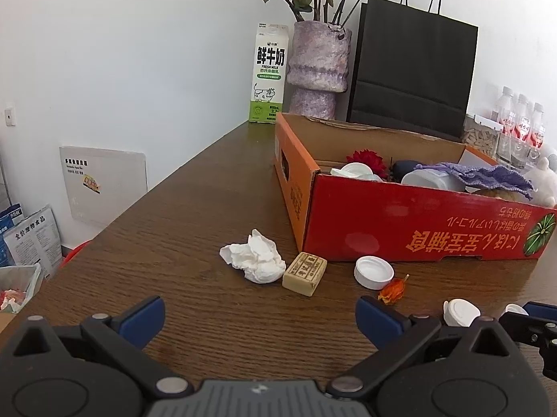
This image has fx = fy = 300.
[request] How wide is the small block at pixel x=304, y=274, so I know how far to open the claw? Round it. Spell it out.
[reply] Two centimetres
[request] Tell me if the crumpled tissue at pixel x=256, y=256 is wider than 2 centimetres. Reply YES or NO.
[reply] YES
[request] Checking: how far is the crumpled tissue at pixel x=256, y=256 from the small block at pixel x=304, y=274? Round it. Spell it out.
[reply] Three centimetres
